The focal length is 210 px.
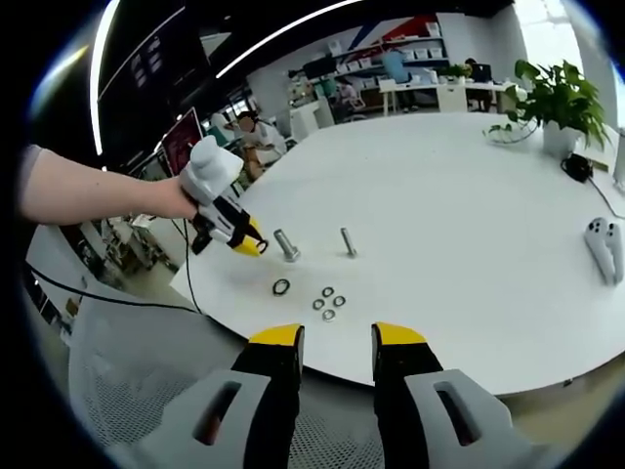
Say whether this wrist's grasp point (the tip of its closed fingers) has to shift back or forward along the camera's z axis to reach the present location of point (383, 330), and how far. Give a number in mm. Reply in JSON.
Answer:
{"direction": "back", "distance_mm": 31}

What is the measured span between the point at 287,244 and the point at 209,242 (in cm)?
37.2

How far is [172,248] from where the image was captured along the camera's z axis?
5.427ft

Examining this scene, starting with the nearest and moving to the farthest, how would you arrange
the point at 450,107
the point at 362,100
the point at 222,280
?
1. the point at 222,280
2. the point at 450,107
3. the point at 362,100

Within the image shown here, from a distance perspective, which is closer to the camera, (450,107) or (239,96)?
(450,107)

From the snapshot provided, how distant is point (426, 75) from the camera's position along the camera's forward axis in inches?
83.66

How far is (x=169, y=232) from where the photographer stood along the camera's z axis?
158.5 cm

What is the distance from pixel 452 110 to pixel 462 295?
289.0 cm

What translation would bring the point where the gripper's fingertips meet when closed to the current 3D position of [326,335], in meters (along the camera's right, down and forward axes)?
(-0.015, 0.085, 0.132)

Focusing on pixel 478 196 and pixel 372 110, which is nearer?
pixel 478 196

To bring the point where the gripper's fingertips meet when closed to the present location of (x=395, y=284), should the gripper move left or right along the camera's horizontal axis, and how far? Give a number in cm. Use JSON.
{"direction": "right", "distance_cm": 8.4}

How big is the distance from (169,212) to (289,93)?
541.6cm

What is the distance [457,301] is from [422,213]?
19.3 centimetres

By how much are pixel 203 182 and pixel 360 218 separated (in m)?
0.30

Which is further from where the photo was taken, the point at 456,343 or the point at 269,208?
the point at 269,208

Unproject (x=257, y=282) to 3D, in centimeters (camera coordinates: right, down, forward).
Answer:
(-14.1, 9.6, 38.1)

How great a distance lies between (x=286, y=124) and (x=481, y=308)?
277.0 cm

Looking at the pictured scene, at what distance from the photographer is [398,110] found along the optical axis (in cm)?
365.2

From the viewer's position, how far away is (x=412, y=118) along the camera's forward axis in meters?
0.86

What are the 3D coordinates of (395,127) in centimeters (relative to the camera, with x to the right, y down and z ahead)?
(29.8, -48.2, 81.6)

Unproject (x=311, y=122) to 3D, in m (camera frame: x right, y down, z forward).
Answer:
(-0.329, -2.018, 3.362)

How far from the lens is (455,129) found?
2.095 ft

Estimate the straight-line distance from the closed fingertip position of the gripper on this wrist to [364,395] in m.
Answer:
0.15

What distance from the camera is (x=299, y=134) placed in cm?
332.0

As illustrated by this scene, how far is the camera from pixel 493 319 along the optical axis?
7.29 inches

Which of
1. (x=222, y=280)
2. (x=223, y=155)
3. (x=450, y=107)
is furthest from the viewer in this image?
(x=450, y=107)

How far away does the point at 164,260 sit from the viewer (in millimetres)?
2300
